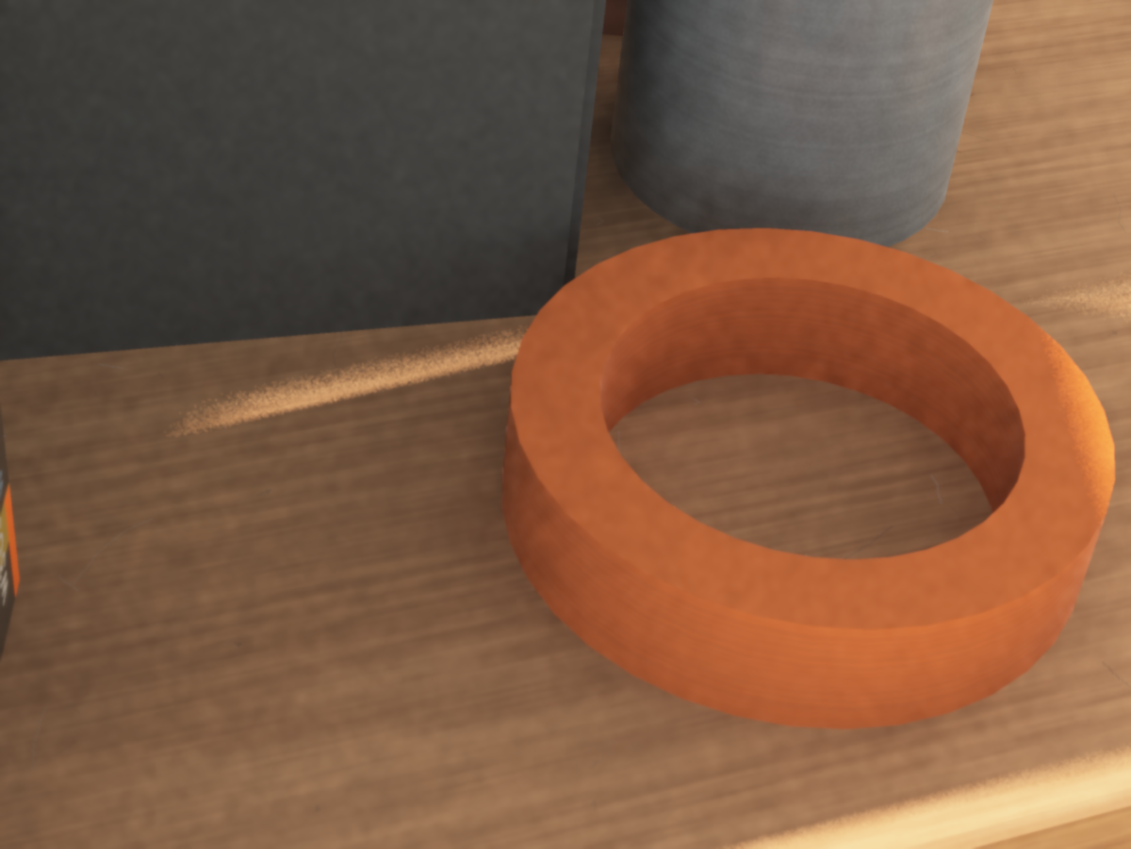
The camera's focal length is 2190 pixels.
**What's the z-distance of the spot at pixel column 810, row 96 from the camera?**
0.438 m.

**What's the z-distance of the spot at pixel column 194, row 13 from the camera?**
0.378 m.

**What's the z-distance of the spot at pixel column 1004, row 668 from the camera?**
0.371 m.

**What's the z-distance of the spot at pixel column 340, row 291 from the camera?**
0.426 m.

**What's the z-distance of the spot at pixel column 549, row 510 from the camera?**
0.369 m.

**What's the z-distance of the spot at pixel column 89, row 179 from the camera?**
0.395 m.

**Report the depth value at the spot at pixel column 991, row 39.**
0.540 m.

